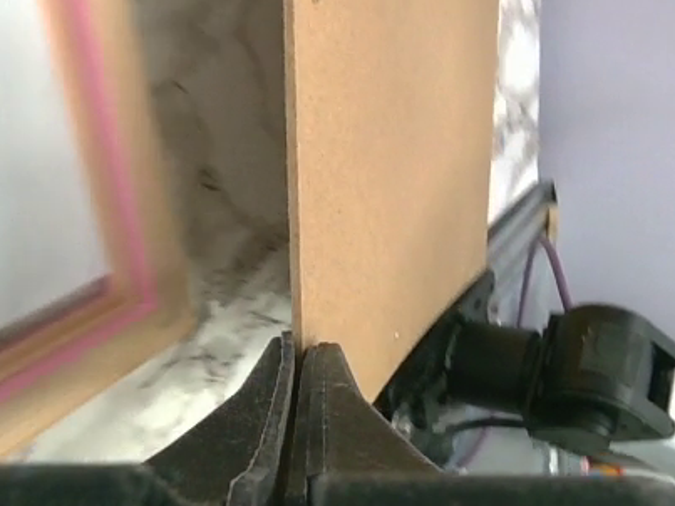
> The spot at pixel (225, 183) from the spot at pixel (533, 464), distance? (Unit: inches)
~24.3 inches
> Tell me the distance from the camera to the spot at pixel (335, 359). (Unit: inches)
~5.0 inches
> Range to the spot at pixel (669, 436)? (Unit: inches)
~15.5 inches
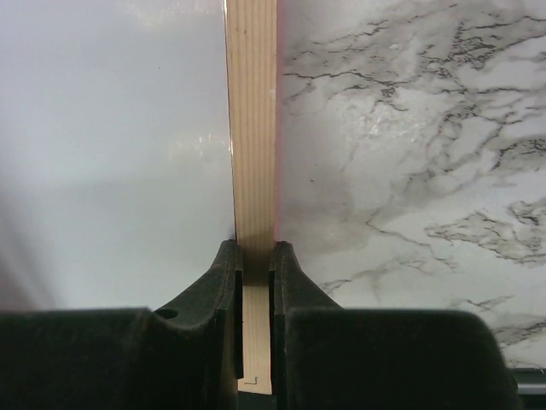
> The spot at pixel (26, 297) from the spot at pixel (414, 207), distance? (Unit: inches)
~9.7 inches
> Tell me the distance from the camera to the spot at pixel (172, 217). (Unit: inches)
~7.1 inches
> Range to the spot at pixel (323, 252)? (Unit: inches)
~7.4 inches
